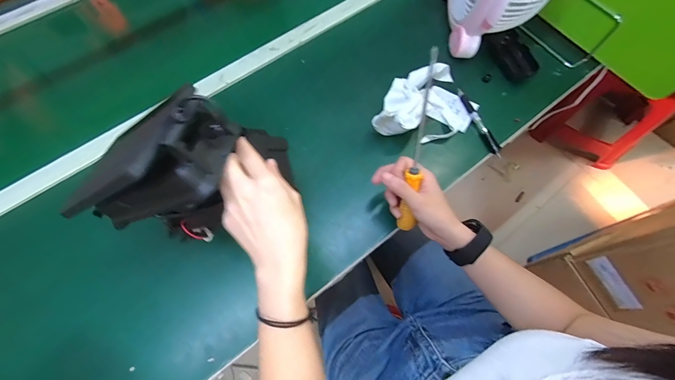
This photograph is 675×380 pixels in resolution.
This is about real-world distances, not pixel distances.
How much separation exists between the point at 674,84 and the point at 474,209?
73.1 cm

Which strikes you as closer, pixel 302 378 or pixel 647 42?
pixel 302 378

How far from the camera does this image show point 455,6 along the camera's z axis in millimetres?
566

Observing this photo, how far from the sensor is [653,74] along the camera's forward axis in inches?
21.92

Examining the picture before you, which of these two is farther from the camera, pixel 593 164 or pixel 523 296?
pixel 593 164

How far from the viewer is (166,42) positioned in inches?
41.59

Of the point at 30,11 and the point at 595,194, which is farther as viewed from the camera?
the point at 595,194

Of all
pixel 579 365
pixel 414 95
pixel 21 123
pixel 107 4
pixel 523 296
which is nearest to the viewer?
pixel 579 365

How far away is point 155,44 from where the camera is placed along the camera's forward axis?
1024 mm

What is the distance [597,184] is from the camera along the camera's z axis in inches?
44.81

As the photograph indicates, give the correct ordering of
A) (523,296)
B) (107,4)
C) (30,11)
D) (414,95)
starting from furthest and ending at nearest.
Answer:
(107,4) > (30,11) > (414,95) > (523,296)

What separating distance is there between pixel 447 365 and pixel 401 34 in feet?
1.966

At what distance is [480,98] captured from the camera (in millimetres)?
583

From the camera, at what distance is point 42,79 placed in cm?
80.3

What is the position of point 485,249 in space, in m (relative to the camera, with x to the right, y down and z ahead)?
(0.193, 0.078, 0.399)

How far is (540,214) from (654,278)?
2.203 feet

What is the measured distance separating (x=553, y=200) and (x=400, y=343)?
0.984 meters

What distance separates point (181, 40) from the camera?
1087mm

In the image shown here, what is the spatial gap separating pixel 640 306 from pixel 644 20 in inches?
19.45

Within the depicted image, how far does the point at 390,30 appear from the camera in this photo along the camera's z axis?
63.9 centimetres

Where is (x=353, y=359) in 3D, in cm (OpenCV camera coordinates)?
(2.7, 27.8, 50.2)

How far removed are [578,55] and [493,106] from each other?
0.163 metres

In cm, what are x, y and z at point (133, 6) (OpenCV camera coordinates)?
(-74.5, -66.9, 111.6)
